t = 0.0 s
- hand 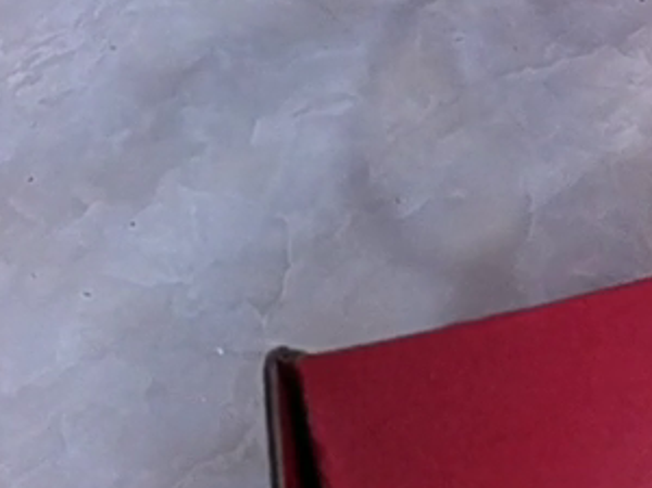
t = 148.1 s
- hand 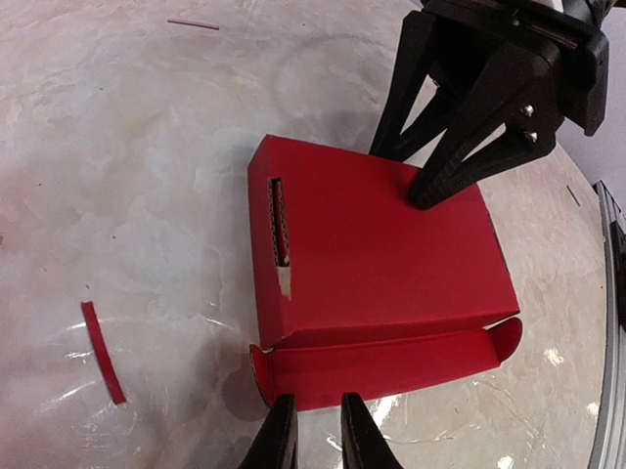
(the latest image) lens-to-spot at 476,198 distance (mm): 175
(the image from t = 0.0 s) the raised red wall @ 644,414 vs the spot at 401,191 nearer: raised red wall @ 644,414
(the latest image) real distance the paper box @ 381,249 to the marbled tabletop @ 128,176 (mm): 107
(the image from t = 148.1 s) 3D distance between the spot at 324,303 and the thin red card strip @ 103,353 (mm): 77
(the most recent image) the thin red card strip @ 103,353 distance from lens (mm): 95
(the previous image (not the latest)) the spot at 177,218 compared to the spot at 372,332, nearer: spot at 372,332
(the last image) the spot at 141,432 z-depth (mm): 89
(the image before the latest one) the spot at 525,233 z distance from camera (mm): 178
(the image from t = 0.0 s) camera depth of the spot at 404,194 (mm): 190
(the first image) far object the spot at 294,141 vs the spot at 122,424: spot at 294,141
